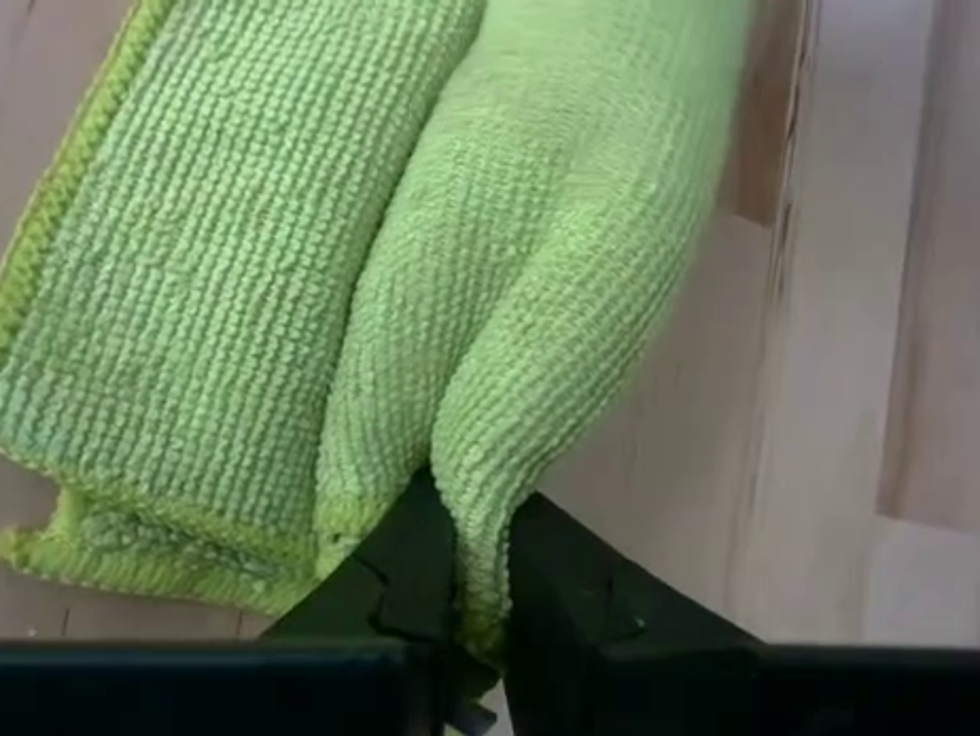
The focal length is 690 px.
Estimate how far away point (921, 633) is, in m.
0.142
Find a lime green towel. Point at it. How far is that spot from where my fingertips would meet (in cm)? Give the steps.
Where the fingertips would meet: pixel (480, 508), depth ≈ 11.0 cm
Lime green towel: pixel (149, 359), depth ≈ 8.7 cm
Ahead = object depth − fingertip depth = 8.7 − 11.0 = -2.3 cm
Right of the fingertips ≈ -4.4 cm
Down from the fingertips ≈ -2.3 cm
Total distance = √(ahead² + right² + down²) = √((-2.3)² + (-4.4)² + (-2.3)²) = 5.5 cm
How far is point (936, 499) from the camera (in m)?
0.143
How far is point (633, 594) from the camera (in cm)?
6.7
